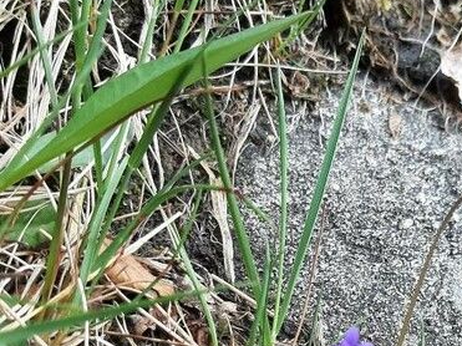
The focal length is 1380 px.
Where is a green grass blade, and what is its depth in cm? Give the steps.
Position in the image: (320, 187)
Opposite edges: (278, 329), (363, 37)
Size in pixels = √((363 − 278)² + (329 − 37)²) = 304 px
True size ≈ 7.1 cm
Distance = focal length × true size / size in pixels = 1380 × 7.1 / 304 = 32.2 cm
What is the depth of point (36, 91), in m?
0.36
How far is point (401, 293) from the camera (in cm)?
37.3
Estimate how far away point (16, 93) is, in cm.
36.2
